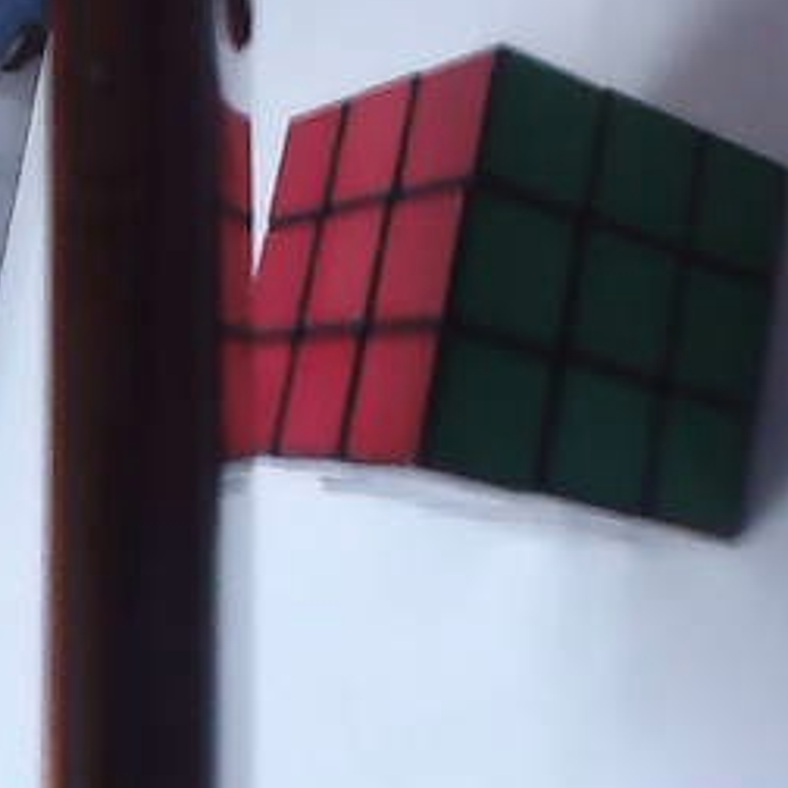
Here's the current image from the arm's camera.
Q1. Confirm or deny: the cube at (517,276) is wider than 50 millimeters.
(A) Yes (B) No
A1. (A)

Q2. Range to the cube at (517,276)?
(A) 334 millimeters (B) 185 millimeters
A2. (B)

